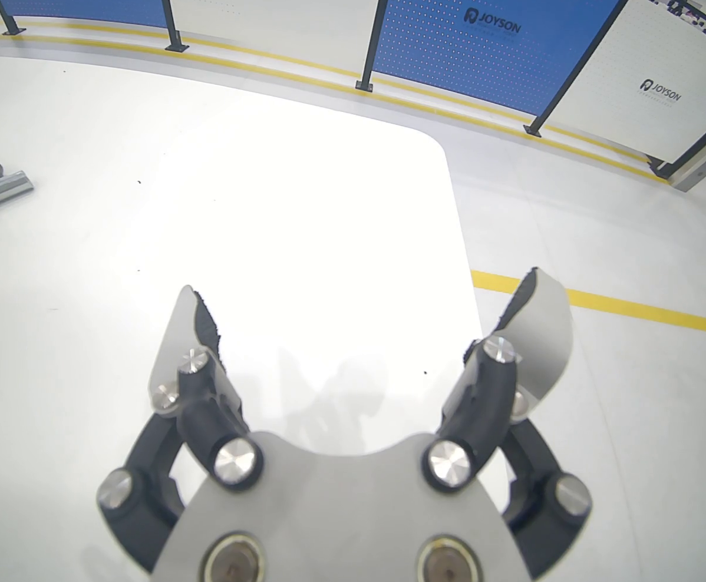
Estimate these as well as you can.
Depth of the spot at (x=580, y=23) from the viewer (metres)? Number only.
1.596
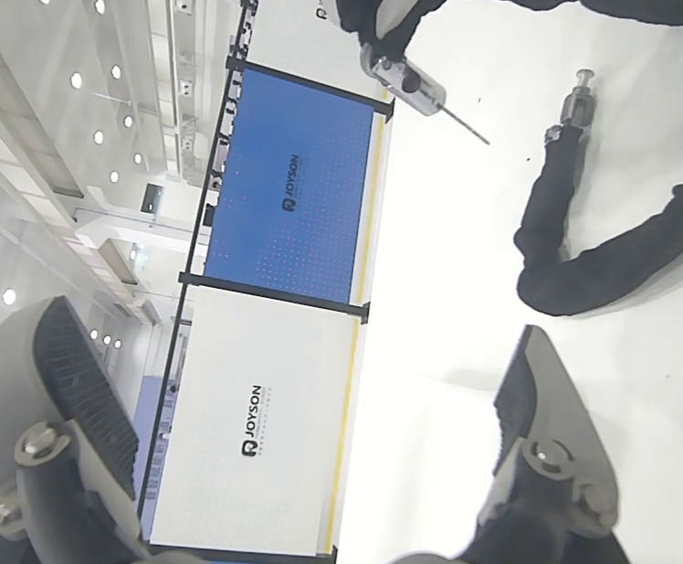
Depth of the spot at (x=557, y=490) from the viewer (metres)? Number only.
0.082
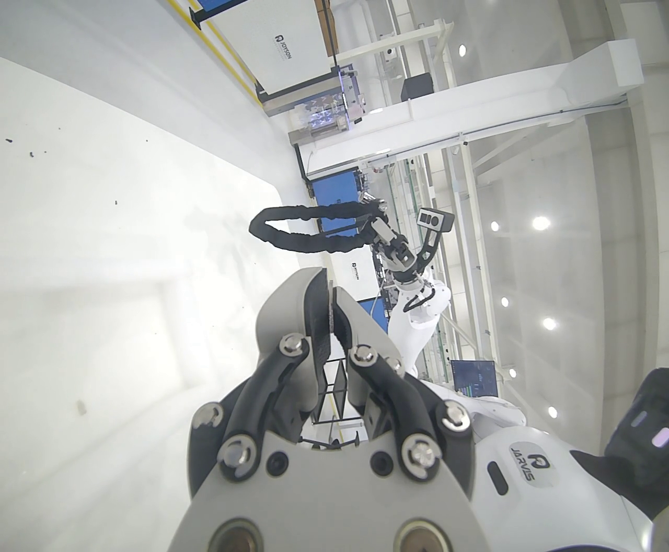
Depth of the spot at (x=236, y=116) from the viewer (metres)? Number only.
2.438
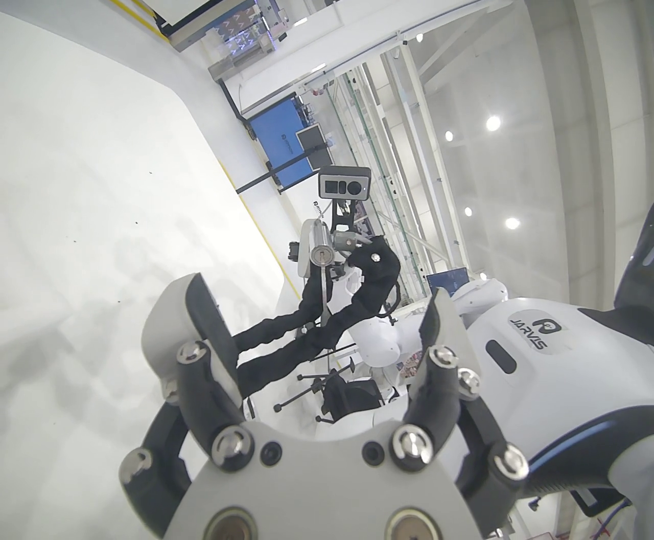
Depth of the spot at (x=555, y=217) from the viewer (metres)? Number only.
3.781
